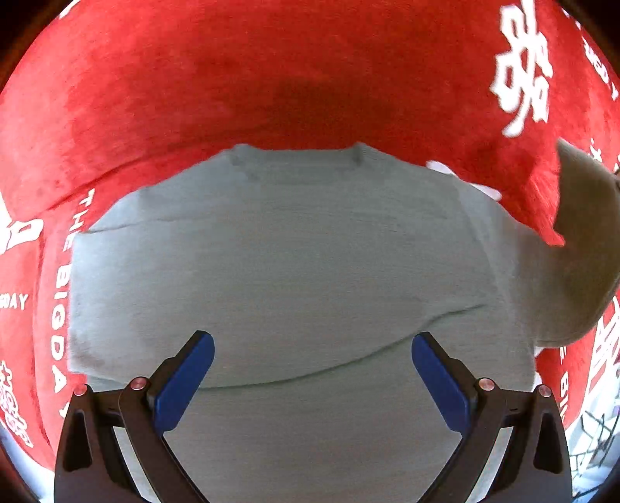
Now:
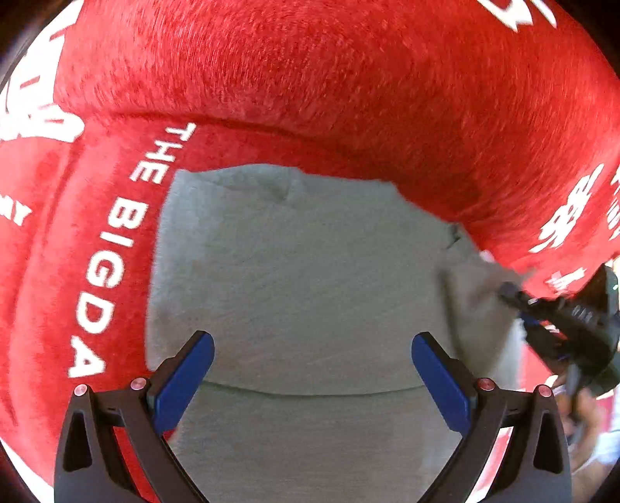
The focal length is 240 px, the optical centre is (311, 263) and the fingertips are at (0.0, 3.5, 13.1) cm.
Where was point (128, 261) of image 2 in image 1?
[66, 306]
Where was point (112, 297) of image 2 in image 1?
[62, 333]
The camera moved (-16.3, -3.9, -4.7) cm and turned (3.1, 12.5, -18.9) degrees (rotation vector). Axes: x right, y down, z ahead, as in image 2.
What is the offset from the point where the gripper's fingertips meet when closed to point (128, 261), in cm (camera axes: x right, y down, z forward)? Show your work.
Same point in image 1: (66, 306)
Lens distortion: too large to triangulate
Estimated depth ≈ 13.6 cm
Right of the camera ≈ -13.2 cm
Down from the camera ≈ -0.2 cm
From the fingertips = (right, down, depth) − fingertips = (-13.2, -0.2, 13.6) − (0.0, 3.5, 13.1) = (-13.2, -3.7, 0.5) cm
If I closed now, would that point be between the fingertips? no
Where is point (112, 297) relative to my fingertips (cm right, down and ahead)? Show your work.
Same point in image 1: (62, 333)
Lens distortion: too large to triangulate
Estimated depth ≈ 12.3 cm
Right of the camera ≈ -13.9 cm
Down from the camera ≈ 2.4 cm
From the fingertips = (right, down, depth) − fingertips = (-13.9, 2.4, 12.3) − (0.0, 3.5, 13.1) = (-13.9, -1.1, -0.8) cm
If I closed now, would that point be between the fingertips? no
